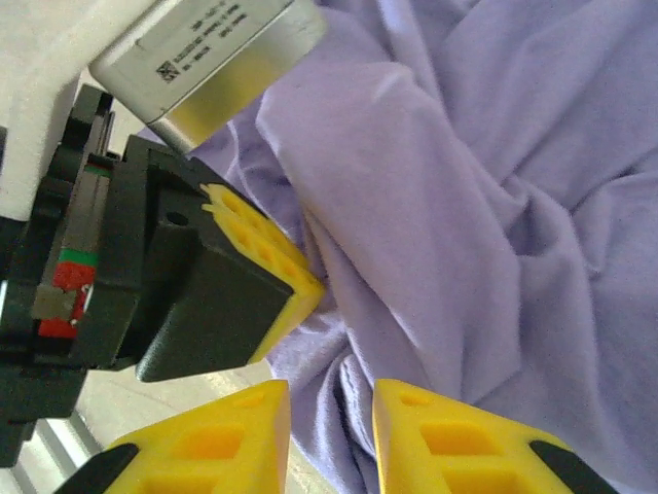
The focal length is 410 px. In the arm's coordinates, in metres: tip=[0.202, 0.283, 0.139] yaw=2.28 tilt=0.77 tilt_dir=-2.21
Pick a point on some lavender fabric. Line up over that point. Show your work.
Lavender fabric: pixel (455, 159)
Where the gripper would land: (364, 389)
Error right in the image ≈ 0.039 m
Error up in the image ≈ 0.082 m
Image right, in the arm's axes = (cos(yaw), sin(yaw)) = (cos(2.28), sin(2.28)) = (-0.651, 0.759)
Image up, in the arm's axes = (-sin(yaw), cos(yaw)) = (-0.759, -0.651)
Move = error right × image right + error up × image up = 0.039 × (-0.651, 0.759) + 0.082 × (-0.759, -0.651) = (-0.088, -0.024) m
New position = tip + move = (0.202, 0.283) + (-0.088, -0.024) = (0.114, 0.259) m
Distance to move = √((-0.088)² + (-0.024)²) = 0.091 m
Lined up to begin with (within 0.02 m)? 0.091 ≥ 0.02, so no
